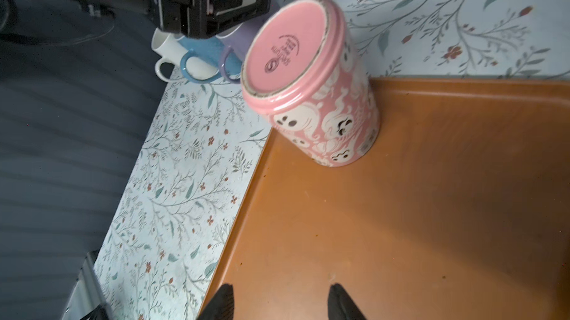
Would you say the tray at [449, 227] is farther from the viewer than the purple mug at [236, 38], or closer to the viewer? Closer
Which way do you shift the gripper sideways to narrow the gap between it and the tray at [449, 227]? Right
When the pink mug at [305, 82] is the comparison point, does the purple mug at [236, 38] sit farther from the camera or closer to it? Farther
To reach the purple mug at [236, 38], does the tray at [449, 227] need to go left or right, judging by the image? Left
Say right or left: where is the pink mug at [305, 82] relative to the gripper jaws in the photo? Right
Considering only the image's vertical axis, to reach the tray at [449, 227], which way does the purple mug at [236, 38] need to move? Down
